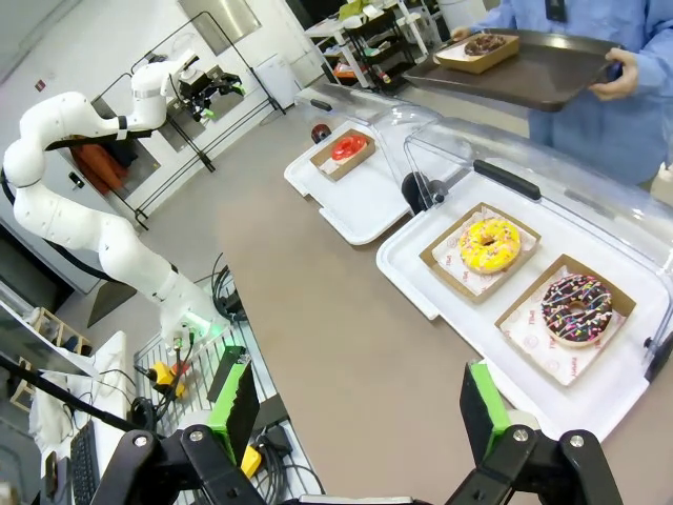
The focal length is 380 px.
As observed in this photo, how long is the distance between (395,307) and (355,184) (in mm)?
347

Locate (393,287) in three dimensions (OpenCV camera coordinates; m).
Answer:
(0.091, 0.043, 0.609)

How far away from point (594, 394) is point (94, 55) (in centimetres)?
422.9

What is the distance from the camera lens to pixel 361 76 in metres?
2.879

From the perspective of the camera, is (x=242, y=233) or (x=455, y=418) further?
(x=242, y=233)

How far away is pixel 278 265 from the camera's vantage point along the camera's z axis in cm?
79.9

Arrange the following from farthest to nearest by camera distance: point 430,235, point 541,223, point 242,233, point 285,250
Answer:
point 242,233 > point 285,250 > point 430,235 > point 541,223

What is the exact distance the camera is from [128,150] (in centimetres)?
351.2

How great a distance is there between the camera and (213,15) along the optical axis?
10.382 ft

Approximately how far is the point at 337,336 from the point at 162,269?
54.3 centimetres

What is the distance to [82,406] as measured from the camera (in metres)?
0.523

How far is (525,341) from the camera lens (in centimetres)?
43.7

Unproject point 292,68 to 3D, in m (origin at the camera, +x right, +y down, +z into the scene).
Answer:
(-0.483, -2.092, 3.802)

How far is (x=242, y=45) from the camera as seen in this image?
346.4 centimetres

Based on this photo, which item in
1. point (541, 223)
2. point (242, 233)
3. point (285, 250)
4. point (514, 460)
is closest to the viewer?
point (514, 460)

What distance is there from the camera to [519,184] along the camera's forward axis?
13.61 inches

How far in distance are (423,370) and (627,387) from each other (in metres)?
0.269

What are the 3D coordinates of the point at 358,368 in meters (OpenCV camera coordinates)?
(0.031, 0.159, 0.549)

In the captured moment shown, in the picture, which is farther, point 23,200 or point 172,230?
point 172,230

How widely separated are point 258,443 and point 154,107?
84.6 cm

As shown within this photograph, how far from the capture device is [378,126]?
0.594 meters

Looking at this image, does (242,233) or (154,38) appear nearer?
(242,233)

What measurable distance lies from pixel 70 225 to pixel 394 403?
0.788m
